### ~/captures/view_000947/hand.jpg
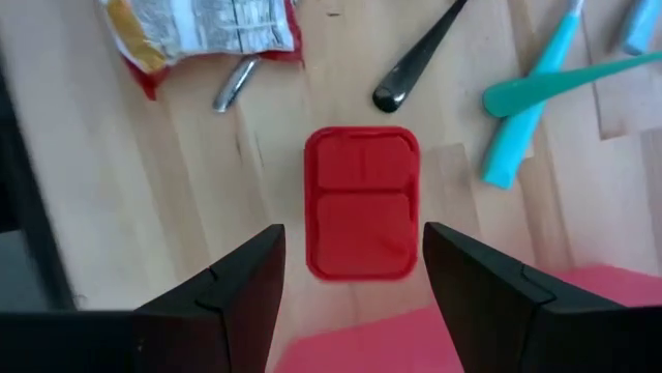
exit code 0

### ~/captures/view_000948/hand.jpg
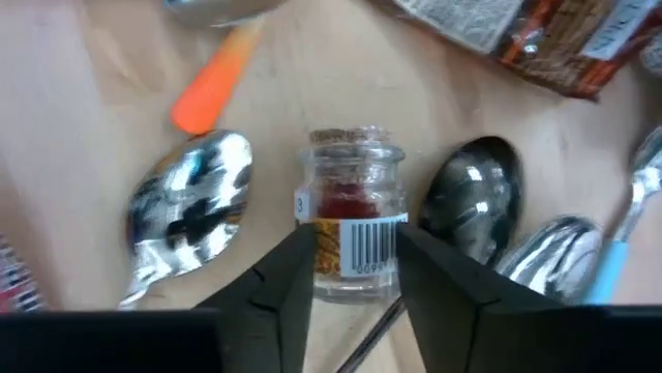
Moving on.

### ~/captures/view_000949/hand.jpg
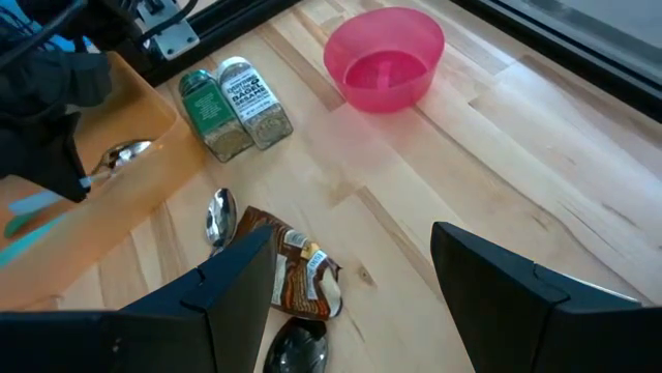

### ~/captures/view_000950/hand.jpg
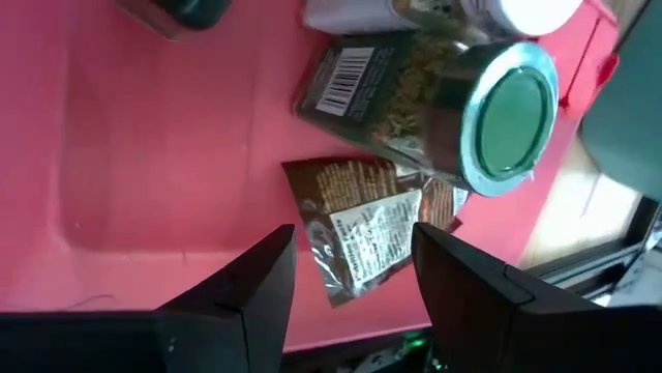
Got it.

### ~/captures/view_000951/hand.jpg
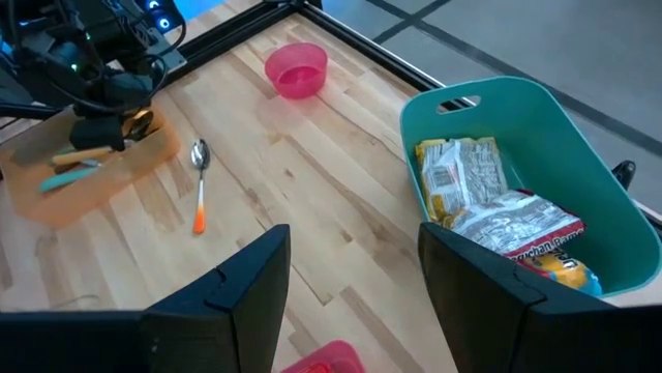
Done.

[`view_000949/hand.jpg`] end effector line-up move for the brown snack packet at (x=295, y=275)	Left: 3.7 centimeters, down: 10.0 centimeters
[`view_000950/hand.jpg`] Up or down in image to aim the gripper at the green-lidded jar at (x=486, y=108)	Up
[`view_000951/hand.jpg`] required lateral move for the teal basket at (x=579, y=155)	Right
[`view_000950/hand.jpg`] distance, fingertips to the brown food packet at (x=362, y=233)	8.4 centimeters
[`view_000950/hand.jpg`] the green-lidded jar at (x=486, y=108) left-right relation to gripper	Right
